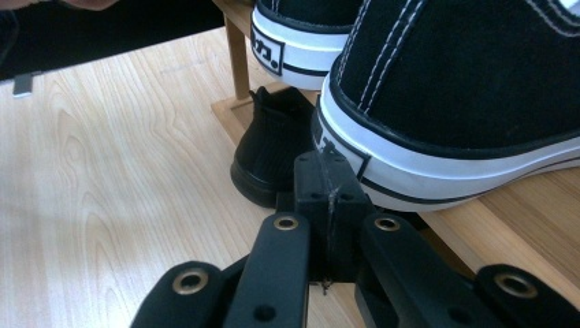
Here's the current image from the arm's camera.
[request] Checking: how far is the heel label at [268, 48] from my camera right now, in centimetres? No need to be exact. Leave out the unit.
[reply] 14
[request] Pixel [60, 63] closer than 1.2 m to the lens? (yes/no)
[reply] Yes.
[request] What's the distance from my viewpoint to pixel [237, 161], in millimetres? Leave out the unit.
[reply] 299
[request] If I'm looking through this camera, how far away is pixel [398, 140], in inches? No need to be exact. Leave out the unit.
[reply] 4
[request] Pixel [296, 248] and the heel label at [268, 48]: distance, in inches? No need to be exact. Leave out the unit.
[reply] 4
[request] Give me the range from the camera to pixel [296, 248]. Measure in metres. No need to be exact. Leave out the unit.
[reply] 0.07
